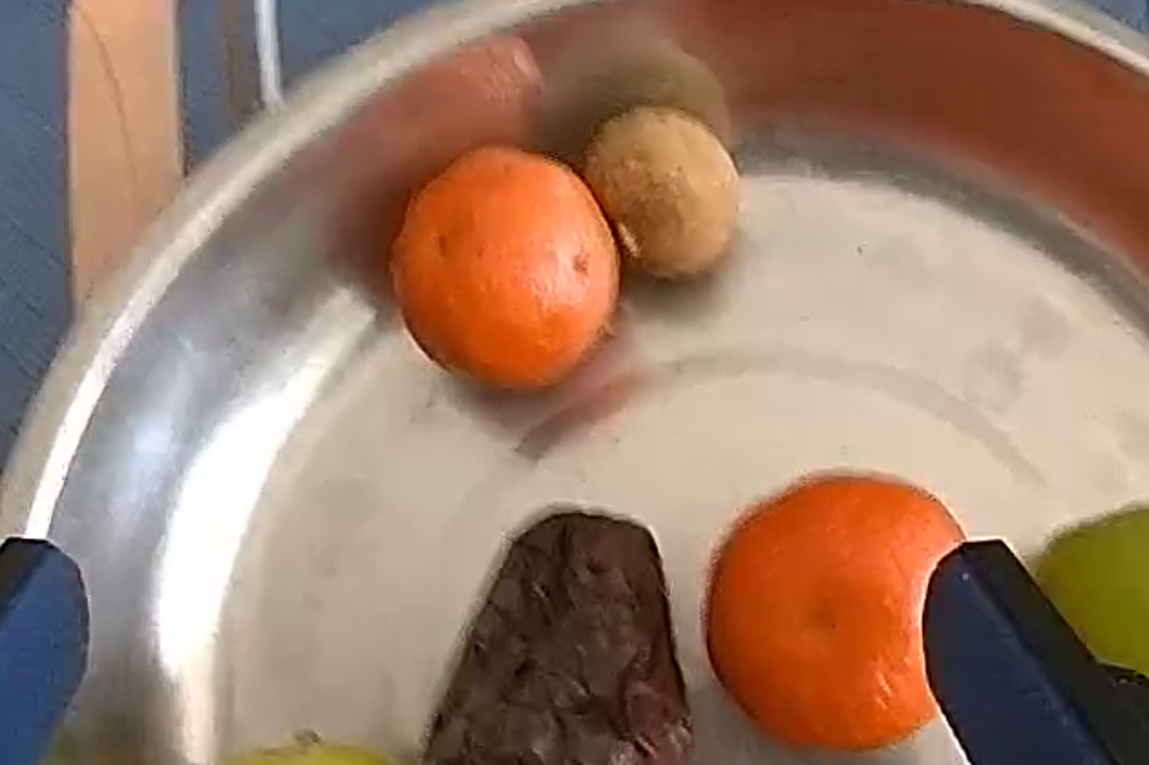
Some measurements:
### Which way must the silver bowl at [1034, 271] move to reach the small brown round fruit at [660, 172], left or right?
left

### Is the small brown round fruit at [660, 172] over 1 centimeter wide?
yes

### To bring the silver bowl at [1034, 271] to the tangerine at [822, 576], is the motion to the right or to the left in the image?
left

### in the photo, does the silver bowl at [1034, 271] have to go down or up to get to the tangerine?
down

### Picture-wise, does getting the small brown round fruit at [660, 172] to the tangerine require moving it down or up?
down

